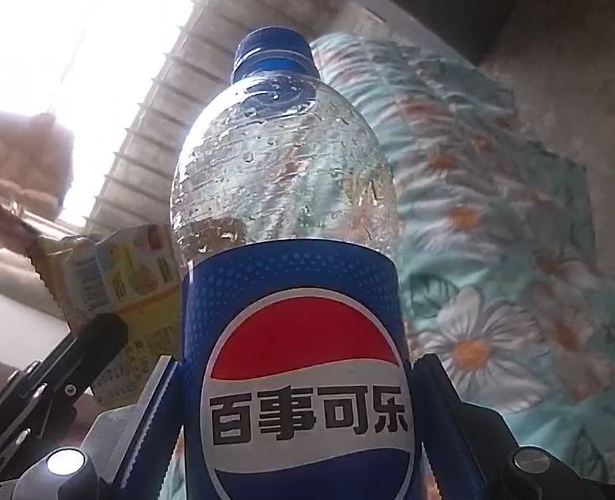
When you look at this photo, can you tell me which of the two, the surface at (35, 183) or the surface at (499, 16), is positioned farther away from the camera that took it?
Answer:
the surface at (35, 183)
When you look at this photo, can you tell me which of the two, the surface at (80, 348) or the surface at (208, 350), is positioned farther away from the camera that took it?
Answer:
the surface at (80, 348)
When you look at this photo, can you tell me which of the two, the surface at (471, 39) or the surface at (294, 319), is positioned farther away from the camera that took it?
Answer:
the surface at (471, 39)
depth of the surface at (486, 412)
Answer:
~9.3 centimeters
